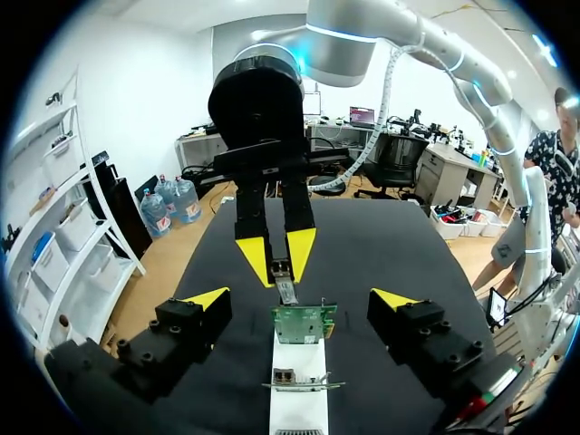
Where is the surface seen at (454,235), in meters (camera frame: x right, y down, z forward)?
(1.571, 0.137, 1.452)

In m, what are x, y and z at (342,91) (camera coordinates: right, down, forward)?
(0.649, -1.961, 2.326)

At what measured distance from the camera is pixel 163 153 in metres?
1.908

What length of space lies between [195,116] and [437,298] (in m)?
3.400

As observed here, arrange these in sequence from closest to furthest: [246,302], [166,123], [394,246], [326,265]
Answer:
[246,302] < [326,265] < [394,246] < [166,123]

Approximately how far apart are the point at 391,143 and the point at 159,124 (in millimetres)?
2621

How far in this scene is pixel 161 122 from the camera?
1.718m

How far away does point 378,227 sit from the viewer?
0.499m

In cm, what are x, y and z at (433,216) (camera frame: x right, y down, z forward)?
(129.5, -5.3, 150.4)

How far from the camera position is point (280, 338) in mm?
230

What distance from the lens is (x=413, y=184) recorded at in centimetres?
158.2

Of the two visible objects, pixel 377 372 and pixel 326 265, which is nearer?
pixel 377 372

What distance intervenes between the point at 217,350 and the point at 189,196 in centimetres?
177.3

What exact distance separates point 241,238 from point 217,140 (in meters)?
3.313

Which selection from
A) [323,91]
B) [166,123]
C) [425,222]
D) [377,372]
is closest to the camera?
[377,372]

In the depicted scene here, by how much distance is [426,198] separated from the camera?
165.3cm

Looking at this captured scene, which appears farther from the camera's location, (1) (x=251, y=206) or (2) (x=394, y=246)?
(2) (x=394, y=246)

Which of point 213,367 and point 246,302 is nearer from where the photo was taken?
point 213,367

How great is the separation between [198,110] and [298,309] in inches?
132.50

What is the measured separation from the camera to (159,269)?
1241mm

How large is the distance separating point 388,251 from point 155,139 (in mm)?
2586

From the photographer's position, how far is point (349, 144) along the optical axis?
7.878ft

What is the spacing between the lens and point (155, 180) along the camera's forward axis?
71.55 inches
